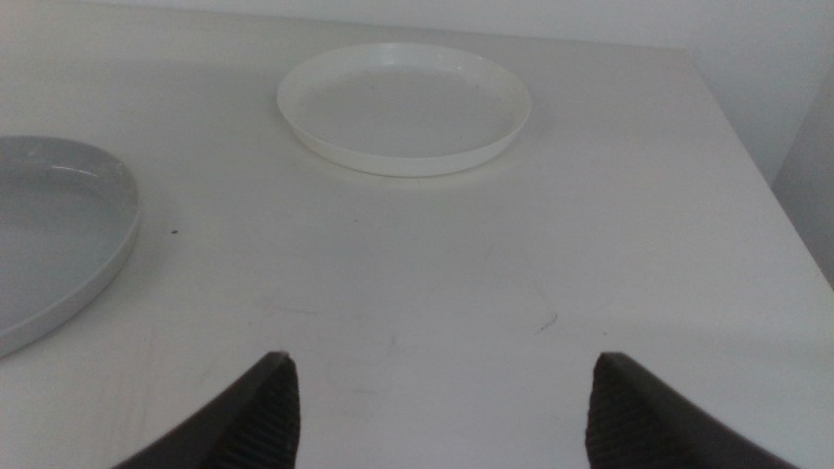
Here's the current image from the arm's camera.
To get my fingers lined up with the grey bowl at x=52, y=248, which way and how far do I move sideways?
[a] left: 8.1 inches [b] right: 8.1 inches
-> a
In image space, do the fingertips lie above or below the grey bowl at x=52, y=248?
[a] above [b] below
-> b
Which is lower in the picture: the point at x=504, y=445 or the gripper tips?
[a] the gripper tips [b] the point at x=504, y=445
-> b
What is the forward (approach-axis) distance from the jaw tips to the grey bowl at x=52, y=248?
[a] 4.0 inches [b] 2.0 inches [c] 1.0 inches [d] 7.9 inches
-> d
